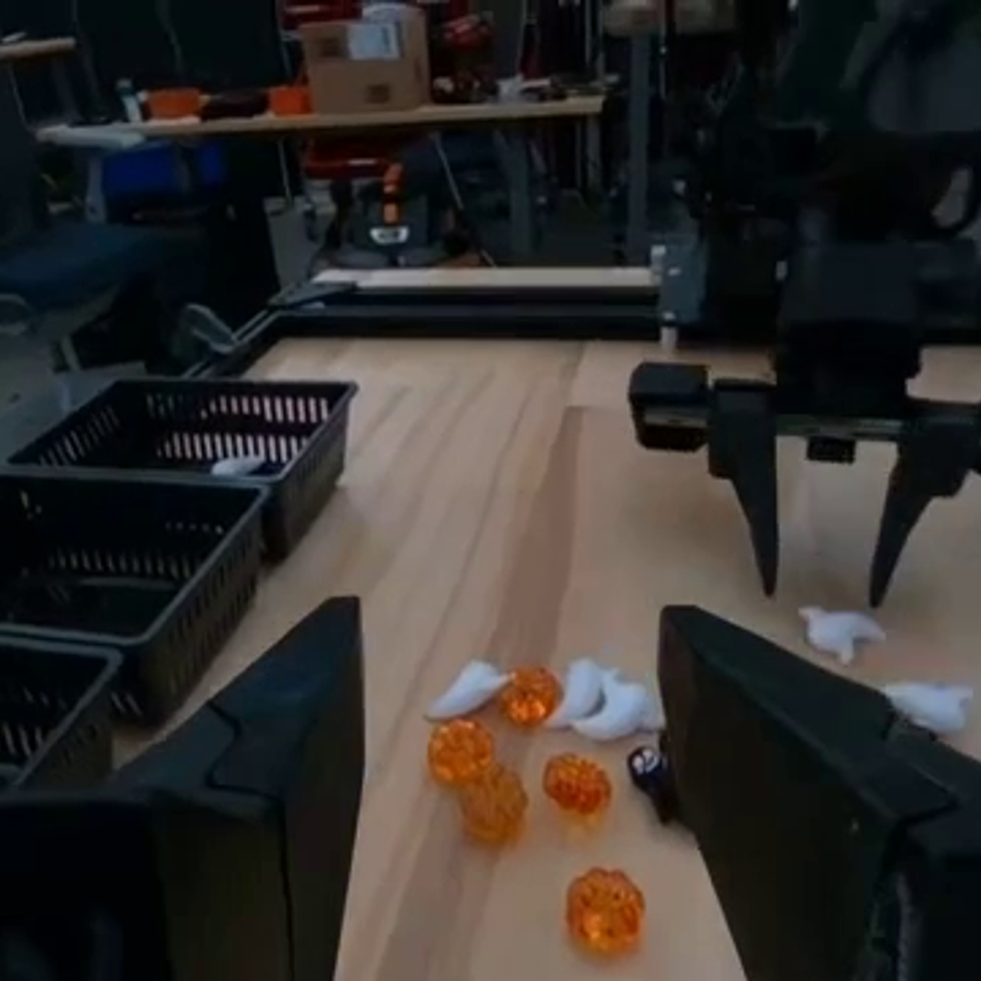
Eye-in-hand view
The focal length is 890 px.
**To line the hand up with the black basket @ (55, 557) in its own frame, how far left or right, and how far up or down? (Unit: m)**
0.220 m to the left and 0.120 m down.

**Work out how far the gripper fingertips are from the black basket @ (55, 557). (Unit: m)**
About 0.391 m.

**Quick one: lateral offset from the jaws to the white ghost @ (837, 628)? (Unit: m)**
0.133 m to the right.

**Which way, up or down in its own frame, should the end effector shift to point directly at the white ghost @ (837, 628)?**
Down.

